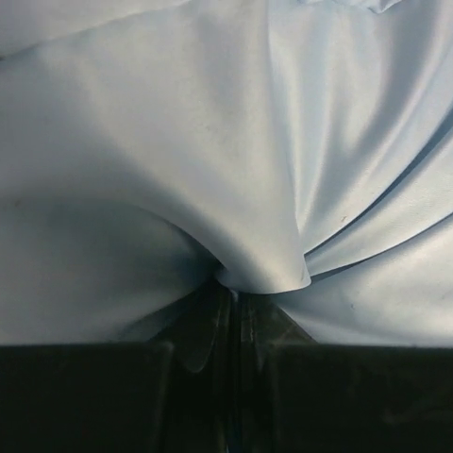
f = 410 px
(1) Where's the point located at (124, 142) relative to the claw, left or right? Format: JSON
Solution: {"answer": "left"}
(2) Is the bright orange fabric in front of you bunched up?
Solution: It's bunched up, but it's pale blue-grey, not orange.
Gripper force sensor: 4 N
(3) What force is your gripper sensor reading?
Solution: 4 N
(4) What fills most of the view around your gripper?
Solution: Smooth, slightly shiny fabric with many folds fills most of the view.
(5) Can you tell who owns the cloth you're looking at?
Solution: No, a photo can't show that.
